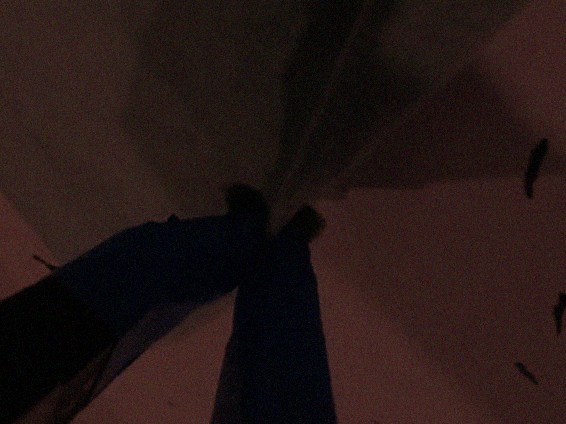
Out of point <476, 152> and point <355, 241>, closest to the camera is point <476, 152>.
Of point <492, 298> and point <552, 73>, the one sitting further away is point <492, 298>.
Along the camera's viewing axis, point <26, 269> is 22.0 centimetres out.
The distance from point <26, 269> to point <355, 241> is 11.0 centimetres.
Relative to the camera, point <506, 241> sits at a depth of 14.7 centimetres.
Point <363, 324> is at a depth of 17.3 centimetres.
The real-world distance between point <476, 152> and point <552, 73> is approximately 1.9 centimetres.
